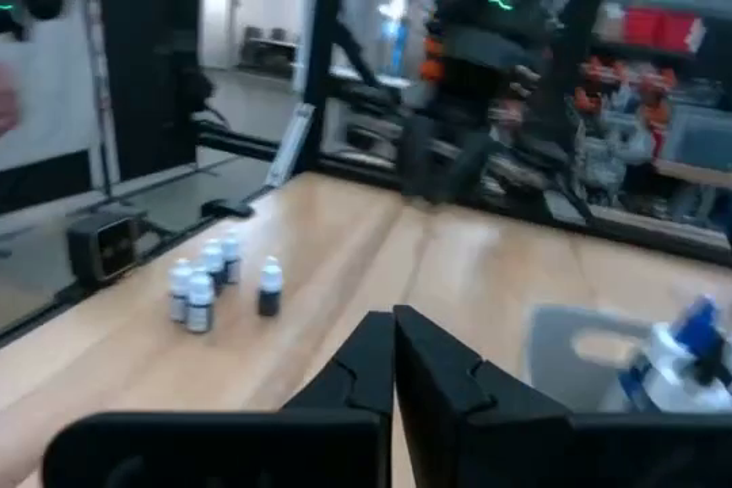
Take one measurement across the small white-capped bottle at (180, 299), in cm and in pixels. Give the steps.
Real span ≈ 4.8 cm
Opposite edges: (180, 259), (180, 321)
Span in the image = 321 − 259 = 62 px
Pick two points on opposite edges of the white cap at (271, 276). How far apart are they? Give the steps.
Real span ≈ 2.8 cm
Opposite edges: (271, 256), (271, 292)
Span in the image = 292 − 256 = 36 px
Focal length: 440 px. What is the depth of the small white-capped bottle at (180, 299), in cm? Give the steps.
Distance = focal length × real span ÷ span in the image = 440 × 4.8 ÷ 62 = 34.1 cm
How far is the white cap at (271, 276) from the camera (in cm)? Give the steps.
Distance = focal length × real span ÷ span in the image = 440 × 2.8 ÷ 36 = 34.2 cm
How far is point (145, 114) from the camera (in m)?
2.685
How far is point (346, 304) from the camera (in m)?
0.391
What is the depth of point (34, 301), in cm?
32.7
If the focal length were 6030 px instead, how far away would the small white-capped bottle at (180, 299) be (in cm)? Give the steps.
Distance = focal length × real span ÷ span in the image = 6030 × 4.8 ÷ 62 = 466.8 cm
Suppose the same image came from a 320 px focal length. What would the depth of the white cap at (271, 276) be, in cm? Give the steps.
Distance = focal length × real span ÷ span in the image = 320 × 2.8 ÷ 36 = 24.9 cm
